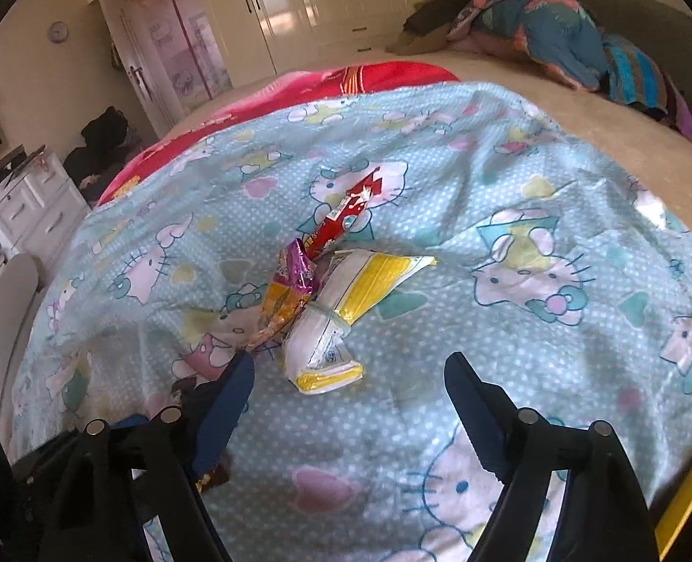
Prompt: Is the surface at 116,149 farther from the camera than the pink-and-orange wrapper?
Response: yep

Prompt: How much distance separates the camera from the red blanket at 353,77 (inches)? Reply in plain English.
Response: The depth is 19.7 in.

